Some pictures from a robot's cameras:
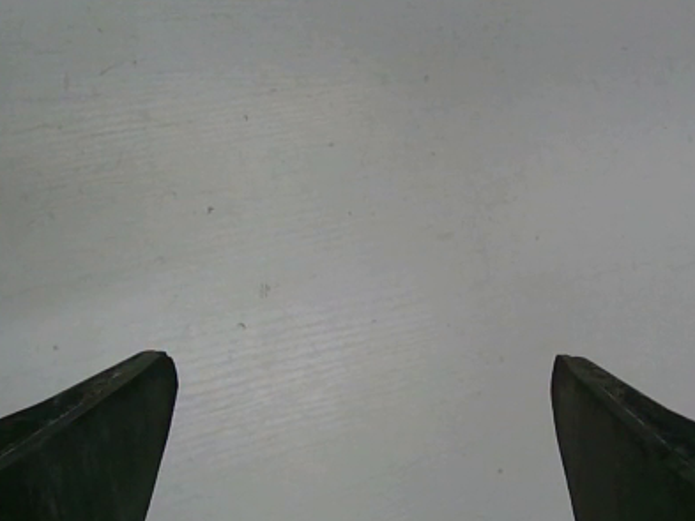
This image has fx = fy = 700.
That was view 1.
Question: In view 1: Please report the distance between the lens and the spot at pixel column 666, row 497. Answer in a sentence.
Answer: Its depth is about 8.7 cm.

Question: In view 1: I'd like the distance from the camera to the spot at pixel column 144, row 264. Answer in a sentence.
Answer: It's 31.0 cm away.

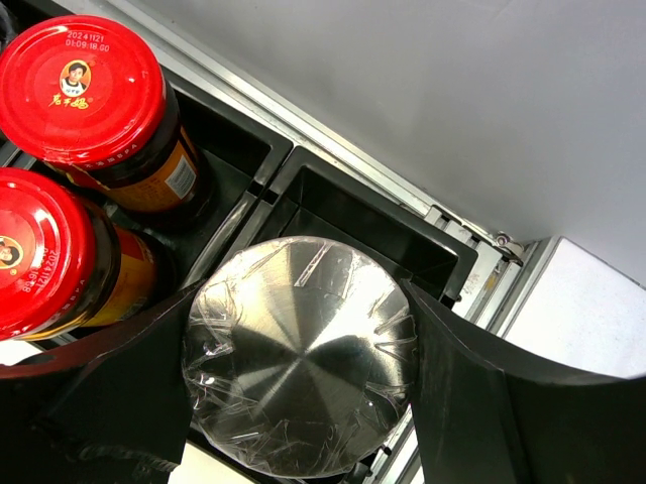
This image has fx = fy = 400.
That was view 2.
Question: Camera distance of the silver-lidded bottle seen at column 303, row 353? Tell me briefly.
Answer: 10.9 cm, roughly.

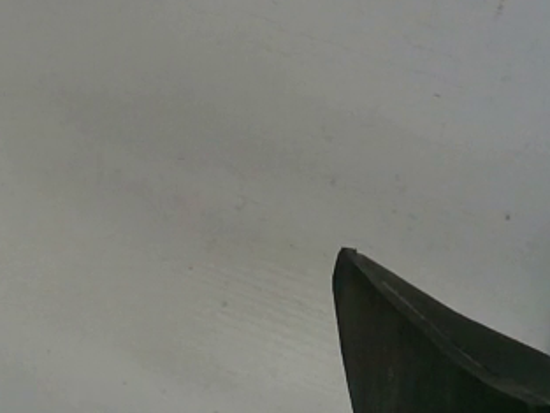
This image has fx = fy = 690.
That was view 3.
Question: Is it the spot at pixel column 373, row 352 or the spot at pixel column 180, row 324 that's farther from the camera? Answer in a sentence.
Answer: The spot at pixel column 180, row 324 sits farther back.

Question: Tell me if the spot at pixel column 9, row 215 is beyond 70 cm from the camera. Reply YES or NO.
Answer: NO

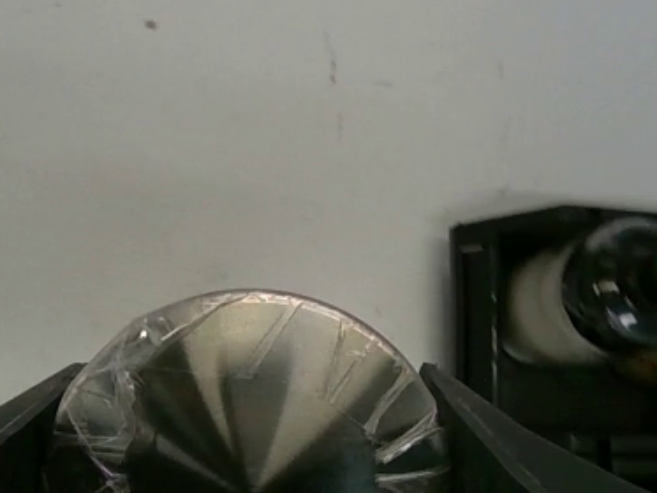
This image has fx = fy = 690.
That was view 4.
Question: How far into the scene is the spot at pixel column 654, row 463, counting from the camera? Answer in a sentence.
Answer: The camera is 32.3 cm from the spot at pixel column 654, row 463.

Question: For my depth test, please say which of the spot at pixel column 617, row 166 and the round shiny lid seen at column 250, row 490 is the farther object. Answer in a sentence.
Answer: That's the spot at pixel column 617, row 166.

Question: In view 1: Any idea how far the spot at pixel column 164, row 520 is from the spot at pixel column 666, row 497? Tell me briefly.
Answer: About 27.5 cm apart.

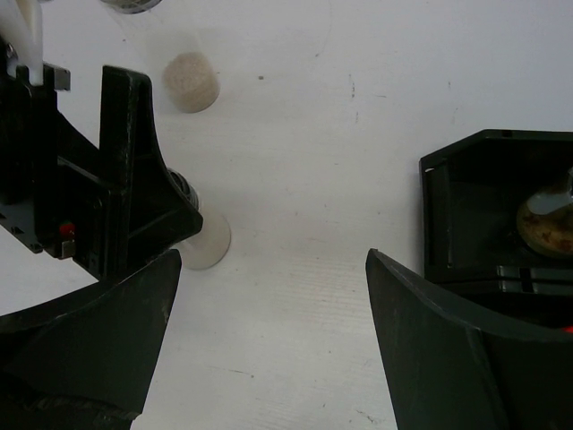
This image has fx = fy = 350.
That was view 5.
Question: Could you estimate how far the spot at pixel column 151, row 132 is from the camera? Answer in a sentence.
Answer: It's roughly 16.2 cm from the lens.

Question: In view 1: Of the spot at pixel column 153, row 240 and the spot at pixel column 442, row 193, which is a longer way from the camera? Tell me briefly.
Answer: Probably the spot at pixel column 442, row 193.

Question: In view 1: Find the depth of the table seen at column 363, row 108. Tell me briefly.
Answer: Looks like 34.9 cm.

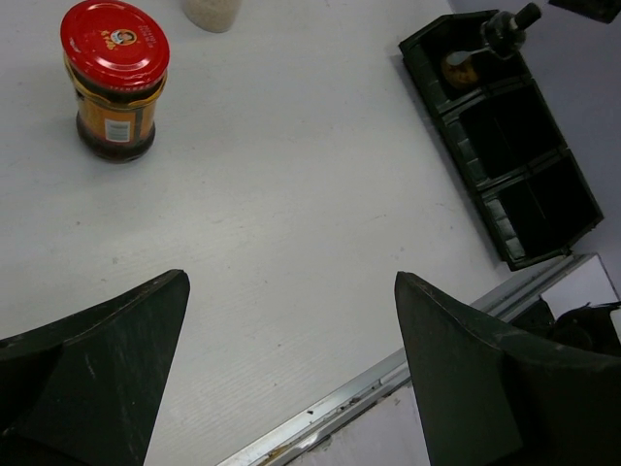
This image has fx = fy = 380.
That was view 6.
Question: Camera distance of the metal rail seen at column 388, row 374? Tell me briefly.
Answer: Depth: 43.4 cm.

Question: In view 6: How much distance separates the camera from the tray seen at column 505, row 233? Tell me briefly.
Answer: 53.0 cm.

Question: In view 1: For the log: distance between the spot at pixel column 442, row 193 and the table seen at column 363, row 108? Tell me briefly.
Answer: Around 6.2 cm, point to point.

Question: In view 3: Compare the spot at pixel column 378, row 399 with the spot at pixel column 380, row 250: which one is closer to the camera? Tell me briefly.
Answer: Going with the spot at pixel column 378, row 399.

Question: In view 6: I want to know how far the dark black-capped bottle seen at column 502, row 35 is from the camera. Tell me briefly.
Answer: Roughly 51.6 cm.

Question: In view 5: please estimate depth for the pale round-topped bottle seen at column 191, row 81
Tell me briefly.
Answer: Roughly 38.2 cm.

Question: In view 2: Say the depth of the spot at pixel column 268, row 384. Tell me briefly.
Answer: 10.9 cm from the camera.

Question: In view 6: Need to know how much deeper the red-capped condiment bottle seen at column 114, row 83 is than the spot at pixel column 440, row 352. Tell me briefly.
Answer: Roughly 14.3 cm.

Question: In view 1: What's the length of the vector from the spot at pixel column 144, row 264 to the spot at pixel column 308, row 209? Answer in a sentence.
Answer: It's about 8.1 cm.

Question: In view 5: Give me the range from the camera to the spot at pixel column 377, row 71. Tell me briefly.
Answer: Estimated at 40.3 cm.

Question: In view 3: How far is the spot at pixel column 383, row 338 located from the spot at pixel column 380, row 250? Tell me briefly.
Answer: Roughly 21.7 cm.

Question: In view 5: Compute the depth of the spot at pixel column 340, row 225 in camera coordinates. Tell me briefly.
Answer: Estimated at 34.8 cm.

